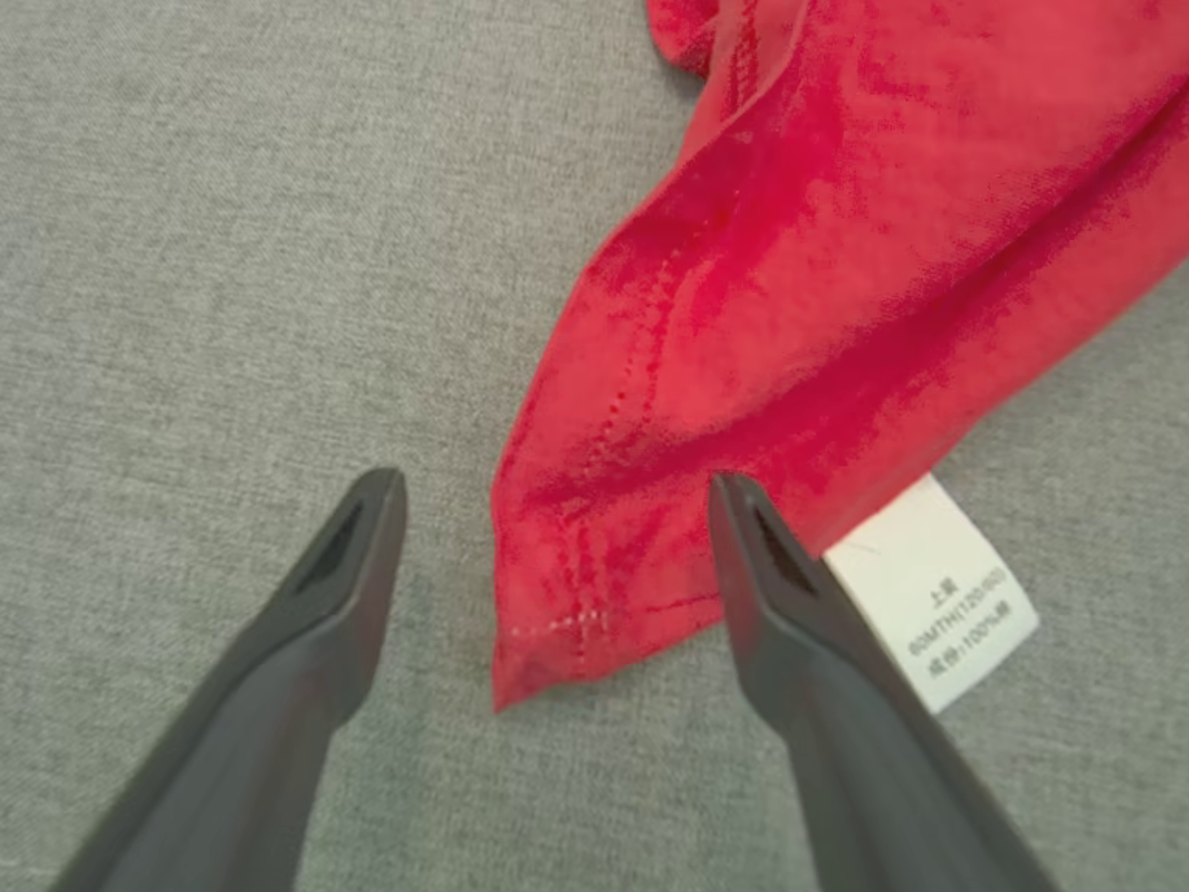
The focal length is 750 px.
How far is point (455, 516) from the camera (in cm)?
13.0
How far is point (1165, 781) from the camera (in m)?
0.119
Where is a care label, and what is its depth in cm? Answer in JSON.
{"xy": [931, 595], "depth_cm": 12.5}
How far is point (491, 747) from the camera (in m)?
0.120
